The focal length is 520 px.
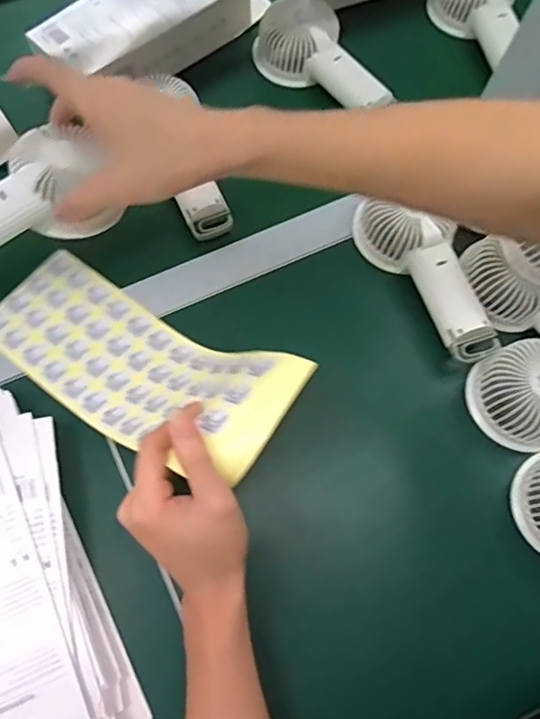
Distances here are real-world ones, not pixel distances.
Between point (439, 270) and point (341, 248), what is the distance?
0.099 meters

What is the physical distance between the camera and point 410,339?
1.746 feet

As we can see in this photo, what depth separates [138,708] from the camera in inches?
13.73

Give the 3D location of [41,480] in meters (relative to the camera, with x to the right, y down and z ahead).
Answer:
(-0.172, 0.091, 0.375)

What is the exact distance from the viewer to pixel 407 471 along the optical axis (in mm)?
532

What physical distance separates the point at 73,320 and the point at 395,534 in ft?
1.217

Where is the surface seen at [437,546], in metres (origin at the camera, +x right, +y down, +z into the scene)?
(0.161, 0.182, 0.510)

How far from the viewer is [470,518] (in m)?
0.508

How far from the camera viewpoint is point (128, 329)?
0.459 metres

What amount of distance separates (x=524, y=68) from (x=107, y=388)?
430 millimetres

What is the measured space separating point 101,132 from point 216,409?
197mm

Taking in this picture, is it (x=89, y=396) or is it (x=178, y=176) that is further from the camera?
(x=89, y=396)

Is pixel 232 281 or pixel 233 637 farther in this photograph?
pixel 232 281

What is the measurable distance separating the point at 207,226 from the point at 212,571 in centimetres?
31.0

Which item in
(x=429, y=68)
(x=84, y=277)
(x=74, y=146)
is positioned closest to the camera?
(x=74, y=146)

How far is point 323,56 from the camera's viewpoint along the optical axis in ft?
1.849

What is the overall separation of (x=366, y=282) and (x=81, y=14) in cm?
38.7

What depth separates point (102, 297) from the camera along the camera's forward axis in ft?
1.541

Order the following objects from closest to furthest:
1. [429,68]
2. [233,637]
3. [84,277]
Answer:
[233,637]
[84,277]
[429,68]

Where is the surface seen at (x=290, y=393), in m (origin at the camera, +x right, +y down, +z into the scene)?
(0.013, 0.023, 0.351)

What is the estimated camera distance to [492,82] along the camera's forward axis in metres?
0.482

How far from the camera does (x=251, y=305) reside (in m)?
0.549
